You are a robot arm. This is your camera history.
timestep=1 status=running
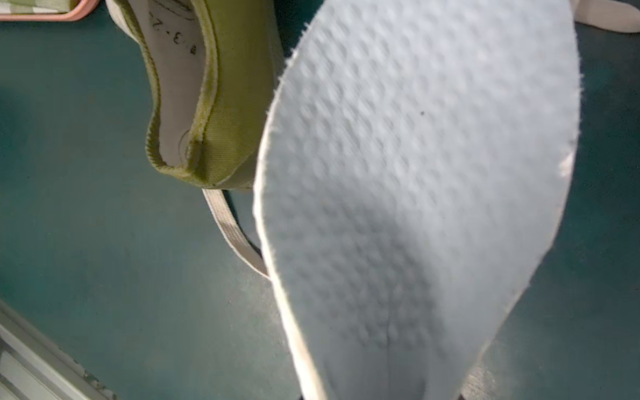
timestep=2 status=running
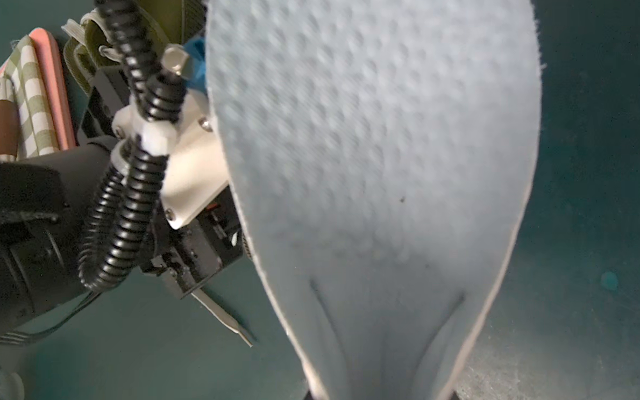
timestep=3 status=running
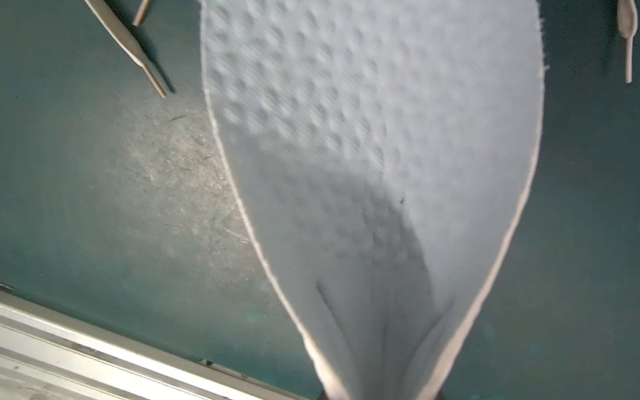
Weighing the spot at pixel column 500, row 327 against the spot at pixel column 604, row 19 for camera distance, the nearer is the spot at pixel column 604, row 19.
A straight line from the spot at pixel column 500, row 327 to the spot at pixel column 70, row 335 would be 0.312 metres long.
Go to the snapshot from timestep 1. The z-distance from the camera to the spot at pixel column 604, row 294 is 0.174 metres.
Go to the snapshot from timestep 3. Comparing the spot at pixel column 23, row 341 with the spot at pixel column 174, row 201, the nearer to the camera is the spot at pixel column 174, row 201.
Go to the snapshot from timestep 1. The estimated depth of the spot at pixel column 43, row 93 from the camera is 0.355 metres.
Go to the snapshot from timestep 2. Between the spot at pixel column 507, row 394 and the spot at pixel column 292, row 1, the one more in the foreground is the spot at pixel column 292, row 1.
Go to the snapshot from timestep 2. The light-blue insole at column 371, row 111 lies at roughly 0.079 metres from the camera.
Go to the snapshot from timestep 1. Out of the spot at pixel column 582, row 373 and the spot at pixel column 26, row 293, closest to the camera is the spot at pixel column 582, row 373.
